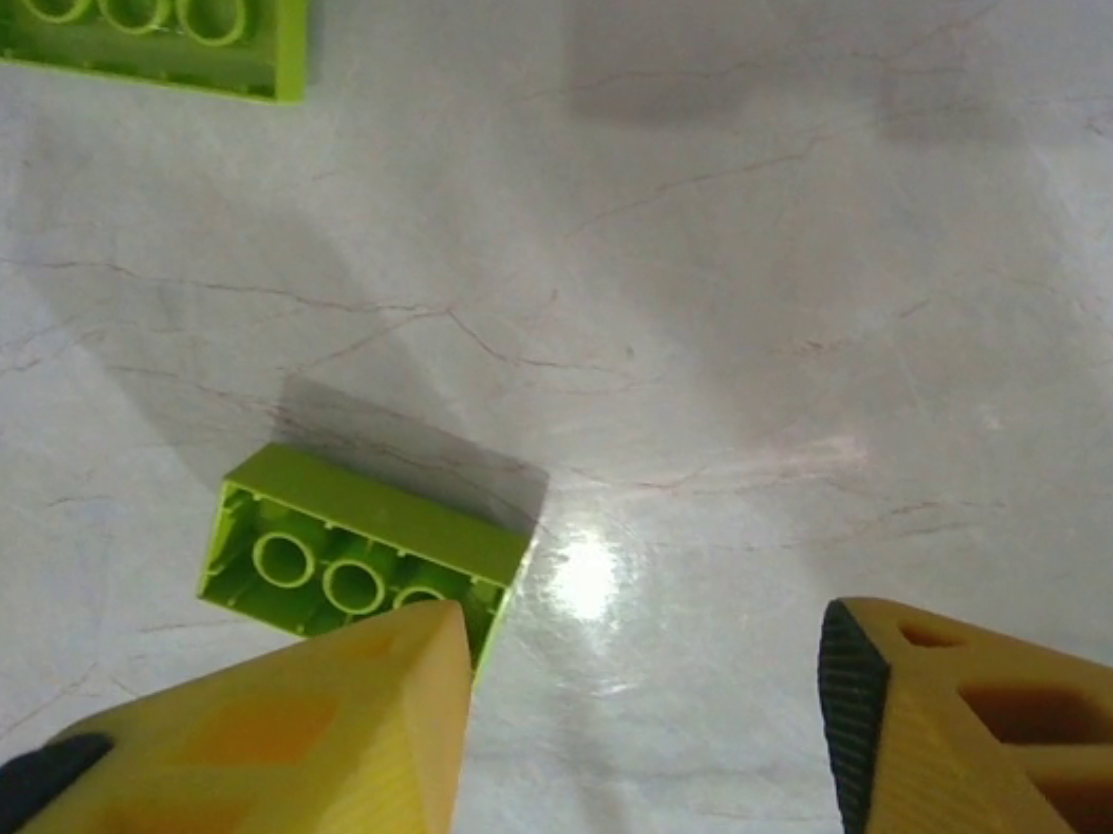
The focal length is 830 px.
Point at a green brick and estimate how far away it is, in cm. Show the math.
Location: (370, 562)
Edges: (216, 512), (497, 616)
Size in pixels = sqrt((497 - 216)^2 + (616 - 512)^2) = 300 px
Actual size: about 6.3 cm
Distance = focal length * actual size / size in pixels = 830 * 6.3 / 300 = 17.4 cm
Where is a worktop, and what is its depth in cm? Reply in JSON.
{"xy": [875, 182], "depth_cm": 16.4}
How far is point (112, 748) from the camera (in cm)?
6.1
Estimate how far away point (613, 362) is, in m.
0.179
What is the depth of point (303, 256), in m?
0.180
